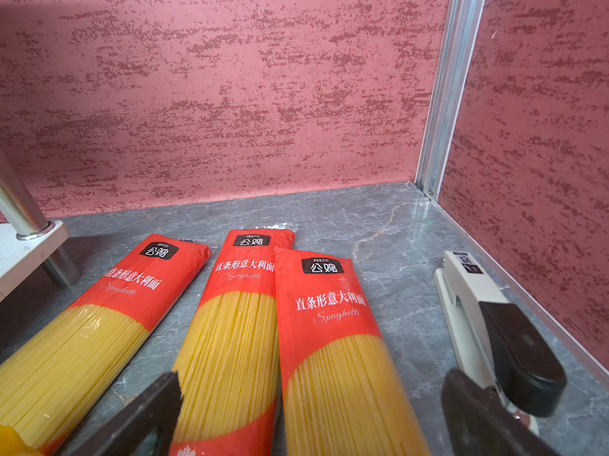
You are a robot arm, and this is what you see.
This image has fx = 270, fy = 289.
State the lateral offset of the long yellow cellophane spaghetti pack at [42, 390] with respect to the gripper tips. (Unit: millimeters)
Left by 185 mm
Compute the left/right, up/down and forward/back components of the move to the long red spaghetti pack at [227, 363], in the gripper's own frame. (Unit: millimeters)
Left by 56 mm / down by 81 mm / forward by 76 mm
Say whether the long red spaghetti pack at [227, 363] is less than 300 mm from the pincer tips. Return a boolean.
True
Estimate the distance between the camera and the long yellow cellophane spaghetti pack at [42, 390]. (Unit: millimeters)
191 mm
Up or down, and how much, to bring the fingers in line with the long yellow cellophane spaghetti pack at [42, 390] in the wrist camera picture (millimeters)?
Down by 91 mm
